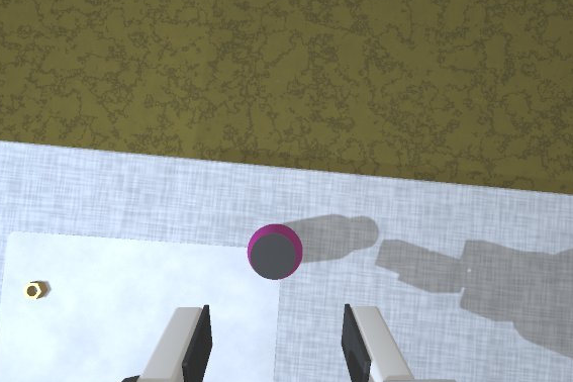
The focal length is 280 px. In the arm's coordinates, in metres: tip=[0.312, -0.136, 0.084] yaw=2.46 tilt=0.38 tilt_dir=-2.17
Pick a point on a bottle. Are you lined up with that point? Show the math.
Bottle: at (275, 252)
Spot straight below the gripper: (282, 267)
Gap right in the image ≈ -0.003 m
Gap up in the image ≈ 0.026 m
Image right, in the arm's axes = (cos(yaw), sin(yaw)) = (cos(2.46), sin(2.46)) = (-0.777, 0.630)
Image up, in the arm's axes = (-sin(yaw), cos(yaw)) = (-0.630, -0.777)
Move = gap right × image right + gap up × image up = -0.003 × (-0.777, 0.630) + 0.026 × (-0.630, -0.777) = (-0.014, -0.022) m
Goal = tip + move = (0.312, -0.136) + (-0.014, -0.022) = (0.298, -0.158) m
Distance to move = √((-0.014)² + (-0.022)²) = 0.026 m
Lined up (within 0.02 m)? 0.026 ≥ 0.02, so no
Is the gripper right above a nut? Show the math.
Nut: at (30, 290)
Spot straight below the gripper: (282, 267)
Gap right in the image ≈ -0.256 m
Gap up in the image ≈ -0.024 m
Image right, in the arm's axes = (cos(yaw), sin(yaw)) = (cos(2.46), sin(2.46)) = (-0.777, 0.630)
Image up, in the arm's axes = (-sin(yaw), cos(yaw)) = (-0.630, -0.777)
Move = gap right × image right + gap up × image up = -0.256 × (-0.777, 0.630) + (-0.024) × (-0.630, -0.777) = (0.214, -0.143) m
Goal = tip + move = (0.312, -0.136) + (0.214, -0.143) = (0.526, -0.279) m
Distance to move = √(0.214² + (-0.143)²) = 0.257 m
Lined up (within 0.02 m)? 0.257 ≥ 0.02, so no
